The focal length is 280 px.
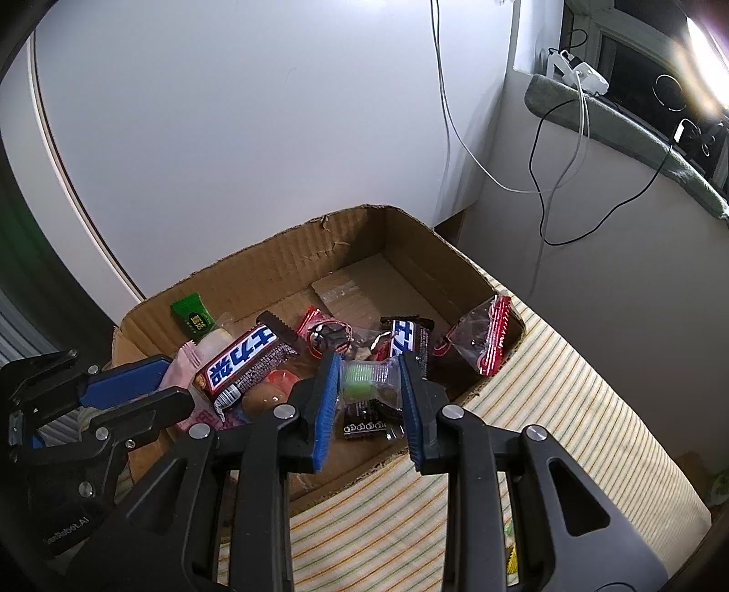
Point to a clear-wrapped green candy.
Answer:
(365, 380)

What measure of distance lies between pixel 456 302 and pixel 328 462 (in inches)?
6.09

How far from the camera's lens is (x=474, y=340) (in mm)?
153

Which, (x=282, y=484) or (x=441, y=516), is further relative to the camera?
(x=441, y=516)

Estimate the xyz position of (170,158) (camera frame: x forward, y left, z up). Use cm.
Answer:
(16.6, 15.7, 10.4)

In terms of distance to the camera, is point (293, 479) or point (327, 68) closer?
point (293, 479)

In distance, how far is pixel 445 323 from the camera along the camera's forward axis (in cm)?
23.1

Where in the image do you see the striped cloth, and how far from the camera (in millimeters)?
(570, 387), 187 millimeters

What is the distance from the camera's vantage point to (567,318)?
0.514 meters

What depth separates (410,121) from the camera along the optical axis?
1.033 feet

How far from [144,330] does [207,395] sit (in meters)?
0.104

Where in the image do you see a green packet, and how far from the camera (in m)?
(194,317), 0.196 m

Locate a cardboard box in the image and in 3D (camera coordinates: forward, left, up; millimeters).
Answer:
(292, 264), at (233, 63, 20)

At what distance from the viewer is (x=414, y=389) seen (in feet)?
0.299

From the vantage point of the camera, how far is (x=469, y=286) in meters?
0.199

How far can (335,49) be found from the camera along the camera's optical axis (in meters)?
0.192

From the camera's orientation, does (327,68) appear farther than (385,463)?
Yes

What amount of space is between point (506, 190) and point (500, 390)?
0.465 metres

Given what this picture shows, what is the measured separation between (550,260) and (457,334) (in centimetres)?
48.1

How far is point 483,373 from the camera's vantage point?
0.451 ft

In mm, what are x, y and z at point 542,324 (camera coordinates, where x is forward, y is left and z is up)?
(231, -169, -34)
